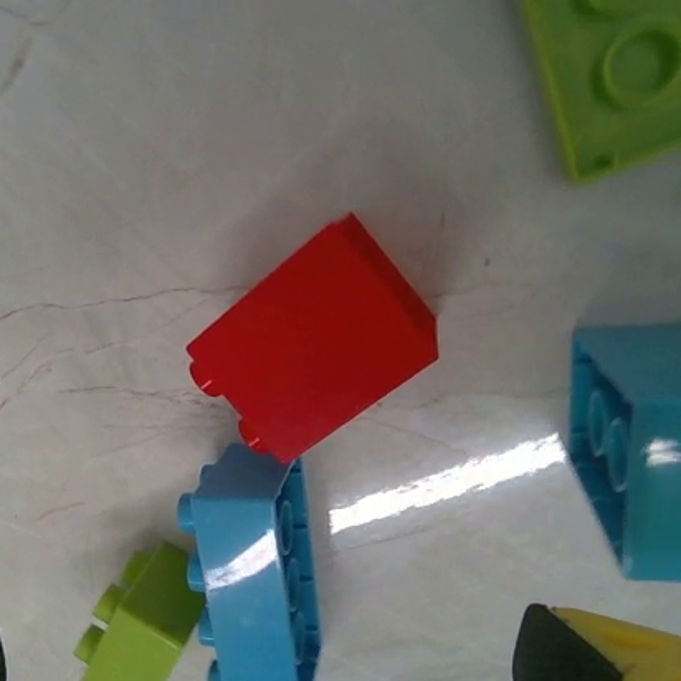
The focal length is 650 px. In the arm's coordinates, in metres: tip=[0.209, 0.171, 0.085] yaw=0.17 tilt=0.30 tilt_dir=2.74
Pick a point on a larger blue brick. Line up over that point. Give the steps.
Larger blue brick: pixel (676, 448)
Spot straight below the gripper: (332, 451)
Gap right in the image ≈ 0.058 m
Gap up in the image ≈ 0.024 m
Image right, in the arm's axes = (cos(yaw), sin(yaw)) = (cos(0.17), sin(0.17)) = (0.986, 0.169)
Image up, in the arm's axes = (-sin(yaw), cos(yaw)) = (-0.169, 0.986)
Move = gap right × image right + gap up × image up = 0.058 × (0.986, 0.169) + 0.024 × (-0.169, 0.986) = (0.053, 0.033) m
New position = tip + move = (0.209, 0.171) + (0.053, 0.033) = (0.262, 0.204) m
Distance to move = √(0.053² + 0.033²) = 0.062 m
Lined up to begin with (within 0.02 m)? 0.062 ≥ 0.02, so no
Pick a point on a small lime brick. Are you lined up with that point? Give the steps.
Small lime brick: pixel (141, 628)
Spot straight below the gripper: (332, 451)
Gap right in the image ≈ -0.042 m
Gap up in the image ≈ -0.038 m
Image right, in the arm's axes = (cos(yaw), sin(yaw)) = (cos(0.17), sin(0.17)) = (0.986, 0.169)
Image up, in the arm's axes = (-sin(yaw), cos(yaw)) = (-0.169, 0.986)
Move = gap right × image right + gap up × image up = -0.042 × (0.986, 0.169) + (-0.038) × (-0.169, 0.986) = (-0.035, -0.045) m
New position = tip + move = (0.209, 0.171) + (-0.035, -0.045) = (0.174, 0.126) m
Distance to move = √((-0.035)² + (-0.045)²) = 0.057 m
Lined up (within 0.02 m)? 0.057 ≥ 0.02, so no
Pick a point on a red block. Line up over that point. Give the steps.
Red block: pixel (313, 339)
Spot straight below the gripper: (332, 451)
Gap right in the image ≈ 0.000 m
Gap up in the image ≈ 0.036 m
Image right, in the arm's axes = (cos(yaw), sin(yaw)) = (cos(0.17), sin(0.17)) = (0.986, 0.169)
Image up, in the arm's axes = (-sin(yaw), cos(yaw)) = (-0.169, 0.986)
Move = gap right × image right + gap up × image up = 0.000 × (0.986, 0.169) + 0.036 × (-0.169, 0.986) = (-0.006, 0.035) m
New position = tip + move = (0.209, 0.171) + (-0.006, 0.035) = (0.203, 0.206) m
Distance to move = √((-0.006)² + 0.035²) = 0.036 m
Lined up to begin with (within 0.02 m)? 0.036 ≥ 0.02, so no
